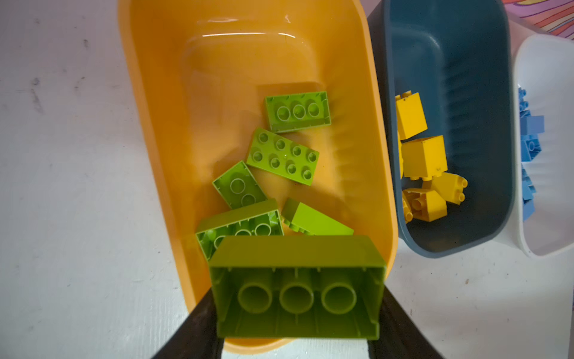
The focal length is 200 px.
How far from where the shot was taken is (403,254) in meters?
0.26

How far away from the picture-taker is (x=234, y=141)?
187 millimetres

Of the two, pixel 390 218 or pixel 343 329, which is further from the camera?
pixel 390 218

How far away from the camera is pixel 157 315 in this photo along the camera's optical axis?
17.4 centimetres

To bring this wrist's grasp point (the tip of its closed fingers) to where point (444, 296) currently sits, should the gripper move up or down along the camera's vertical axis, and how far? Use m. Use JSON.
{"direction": "down", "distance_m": 0.108}

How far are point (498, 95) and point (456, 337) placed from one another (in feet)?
1.02

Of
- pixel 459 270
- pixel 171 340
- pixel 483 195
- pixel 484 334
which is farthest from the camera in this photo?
pixel 484 334

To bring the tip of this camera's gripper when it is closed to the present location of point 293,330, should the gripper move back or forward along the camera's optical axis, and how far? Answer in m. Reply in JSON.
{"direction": "back", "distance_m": 0.020}

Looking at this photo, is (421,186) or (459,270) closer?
(421,186)

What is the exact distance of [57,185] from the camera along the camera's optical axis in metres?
0.15

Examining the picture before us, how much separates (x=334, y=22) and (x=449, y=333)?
40.1 centimetres

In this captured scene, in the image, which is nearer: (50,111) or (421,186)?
(50,111)

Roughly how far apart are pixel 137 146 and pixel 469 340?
1.615 feet

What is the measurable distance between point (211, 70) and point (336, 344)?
299 millimetres

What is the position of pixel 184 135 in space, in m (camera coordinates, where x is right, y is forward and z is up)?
(-0.086, 0.166, 0.032)

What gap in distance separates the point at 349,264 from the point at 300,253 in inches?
0.71

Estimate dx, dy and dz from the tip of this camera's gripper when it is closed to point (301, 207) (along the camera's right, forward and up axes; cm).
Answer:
(1.2, 8.2, 2.5)

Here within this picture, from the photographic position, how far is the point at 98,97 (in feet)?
0.52

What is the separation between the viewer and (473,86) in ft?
0.78

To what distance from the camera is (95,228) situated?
0.16 metres

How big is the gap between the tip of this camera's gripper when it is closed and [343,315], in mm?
28

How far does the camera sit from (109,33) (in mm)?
159

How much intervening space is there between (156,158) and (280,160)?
0.305 ft

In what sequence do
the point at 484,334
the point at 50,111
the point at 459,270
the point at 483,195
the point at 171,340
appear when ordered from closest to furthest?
the point at 171,340, the point at 50,111, the point at 483,195, the point at 459,270, the point at 484,334

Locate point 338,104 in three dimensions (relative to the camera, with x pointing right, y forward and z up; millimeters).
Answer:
(49, 197, 65)

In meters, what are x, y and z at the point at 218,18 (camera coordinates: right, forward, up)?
(-0.058, 0.164, 0.121)

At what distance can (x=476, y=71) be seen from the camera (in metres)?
0.23
